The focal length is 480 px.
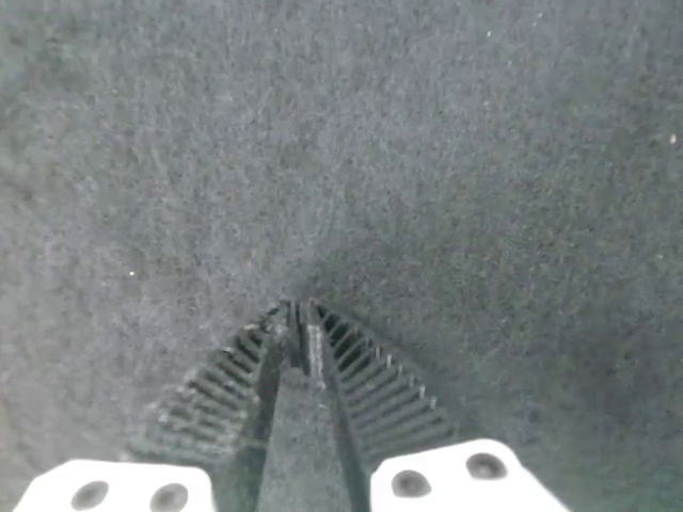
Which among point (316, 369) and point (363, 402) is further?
point (316, 369)

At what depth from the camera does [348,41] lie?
0.11 m

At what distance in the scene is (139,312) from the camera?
125mm

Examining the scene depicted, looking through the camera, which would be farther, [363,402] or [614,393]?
[614,393]

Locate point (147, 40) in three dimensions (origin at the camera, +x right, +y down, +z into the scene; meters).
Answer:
(-0.043, -0.048, 0.112)

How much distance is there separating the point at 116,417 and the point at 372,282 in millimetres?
78

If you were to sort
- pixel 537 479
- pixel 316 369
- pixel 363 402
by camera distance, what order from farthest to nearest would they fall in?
pixel 537 479 → pixel 316 369 → pixel 363 402

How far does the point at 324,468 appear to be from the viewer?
0.13 meters

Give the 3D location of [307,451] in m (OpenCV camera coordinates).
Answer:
(-0.007, 0.055, 0.132)

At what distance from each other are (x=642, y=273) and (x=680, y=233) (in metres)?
0.01

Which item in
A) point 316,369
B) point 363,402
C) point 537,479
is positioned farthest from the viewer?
point 537,479

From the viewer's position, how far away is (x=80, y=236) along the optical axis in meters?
0.12

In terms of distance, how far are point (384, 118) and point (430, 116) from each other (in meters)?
0.01

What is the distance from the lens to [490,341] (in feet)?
0.41

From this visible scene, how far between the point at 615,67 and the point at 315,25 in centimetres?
7.0

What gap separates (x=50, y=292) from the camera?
0.407ft

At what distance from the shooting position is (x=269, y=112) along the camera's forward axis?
0.376ft

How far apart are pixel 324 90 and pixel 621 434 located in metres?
0.12

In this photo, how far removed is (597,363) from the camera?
0.416ft

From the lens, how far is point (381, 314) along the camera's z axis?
12.4 centimetres

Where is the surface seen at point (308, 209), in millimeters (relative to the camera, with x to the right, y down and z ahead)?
(-6, -10, 119)

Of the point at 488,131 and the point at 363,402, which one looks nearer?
the point at 363,402

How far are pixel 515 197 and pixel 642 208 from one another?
0.03m
